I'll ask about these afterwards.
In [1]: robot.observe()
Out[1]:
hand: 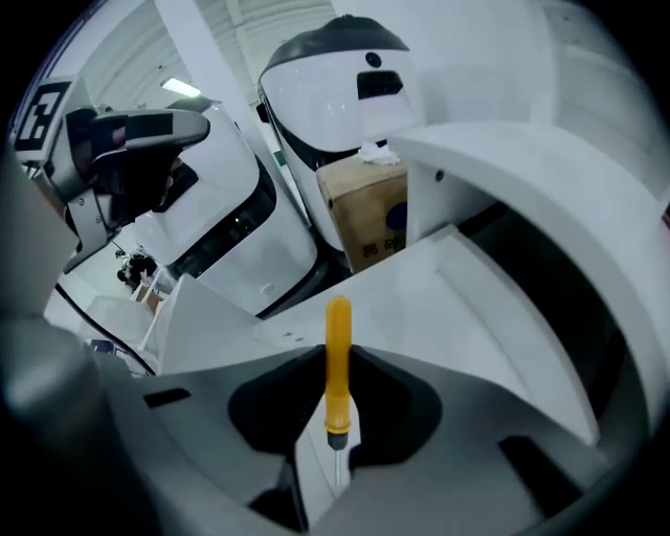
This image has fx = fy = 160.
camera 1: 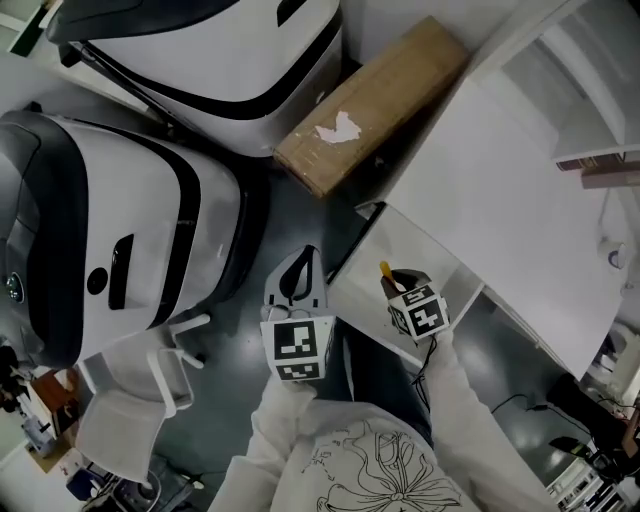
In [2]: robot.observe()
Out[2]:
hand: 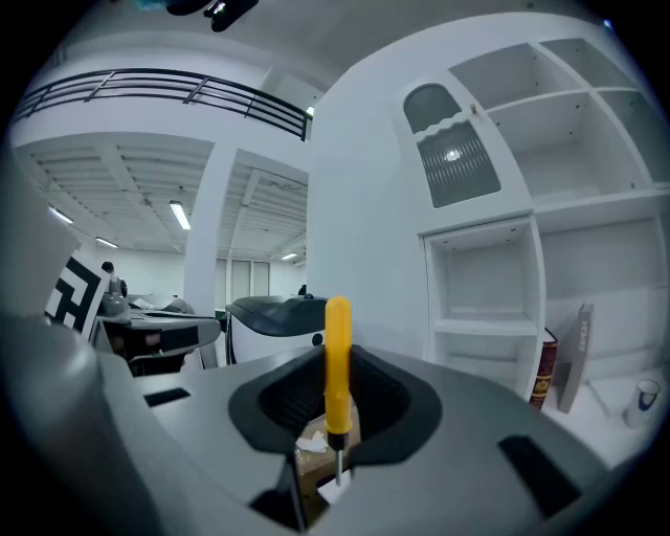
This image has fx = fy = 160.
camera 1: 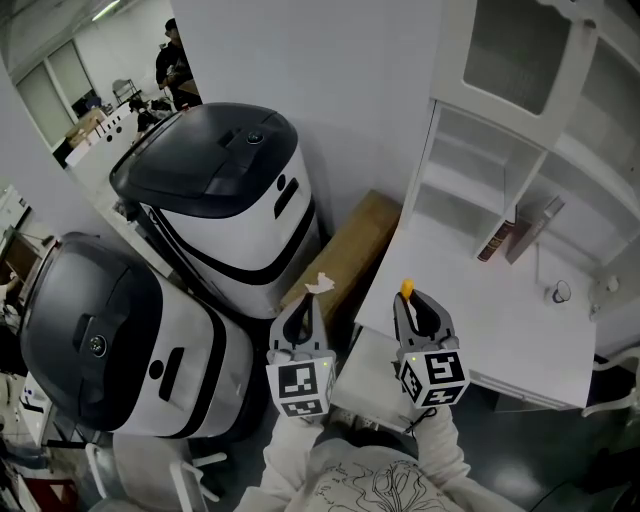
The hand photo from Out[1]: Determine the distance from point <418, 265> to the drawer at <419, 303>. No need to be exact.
around 6 cm
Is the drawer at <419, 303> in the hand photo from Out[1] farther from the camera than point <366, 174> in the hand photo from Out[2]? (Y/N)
N
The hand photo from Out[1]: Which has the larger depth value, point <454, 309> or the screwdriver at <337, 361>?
point <454, 309>
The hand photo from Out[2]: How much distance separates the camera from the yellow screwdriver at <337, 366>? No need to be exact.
around 10 cm
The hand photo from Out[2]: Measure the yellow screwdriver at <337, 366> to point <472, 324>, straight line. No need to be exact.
around 42 cm
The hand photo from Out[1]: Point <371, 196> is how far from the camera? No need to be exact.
around 25 cm
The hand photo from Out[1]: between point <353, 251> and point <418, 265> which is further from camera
point <353, 251>
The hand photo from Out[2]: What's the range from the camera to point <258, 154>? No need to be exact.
around 126 cm
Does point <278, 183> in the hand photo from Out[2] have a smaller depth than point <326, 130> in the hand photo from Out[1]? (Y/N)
N
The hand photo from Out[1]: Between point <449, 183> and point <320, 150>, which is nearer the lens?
point <449, 183>
